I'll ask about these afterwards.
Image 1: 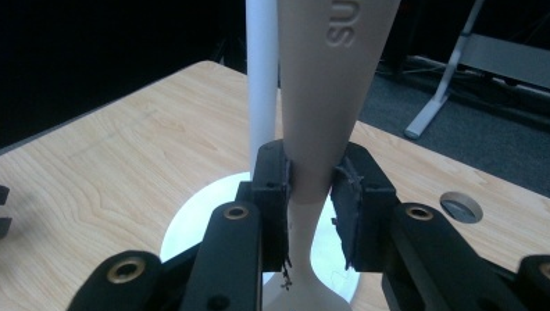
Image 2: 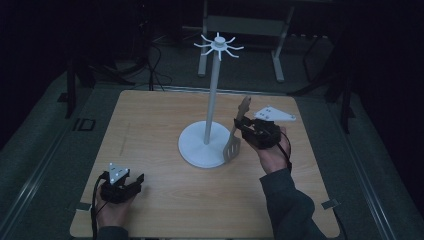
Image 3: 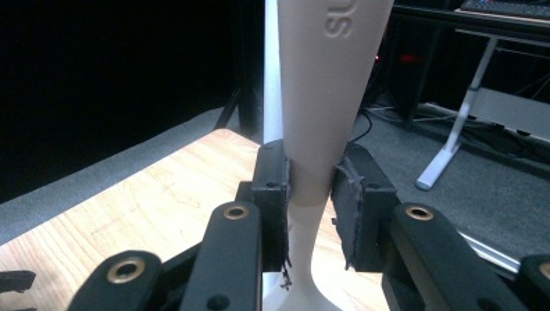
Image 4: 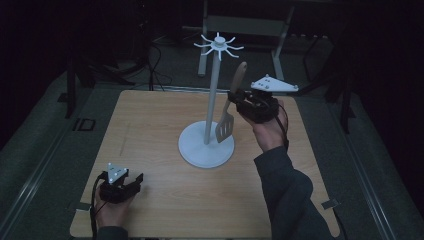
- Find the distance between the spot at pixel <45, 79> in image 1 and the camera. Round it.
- 121 centimetres.
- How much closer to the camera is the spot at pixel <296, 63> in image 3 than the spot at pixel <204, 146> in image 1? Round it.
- 39 centimetres.
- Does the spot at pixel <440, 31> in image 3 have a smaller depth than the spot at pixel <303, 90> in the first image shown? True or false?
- False.
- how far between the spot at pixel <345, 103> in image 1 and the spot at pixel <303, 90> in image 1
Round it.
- 1 centimetre.
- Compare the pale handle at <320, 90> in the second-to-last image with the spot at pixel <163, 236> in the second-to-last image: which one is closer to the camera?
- The pale handle at <320, 90> in the second-to-last image.
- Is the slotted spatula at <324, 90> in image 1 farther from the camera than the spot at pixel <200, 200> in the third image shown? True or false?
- False.
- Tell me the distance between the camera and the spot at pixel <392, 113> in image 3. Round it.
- 196 centimetres.
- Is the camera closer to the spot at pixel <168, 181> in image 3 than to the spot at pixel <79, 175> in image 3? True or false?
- True.
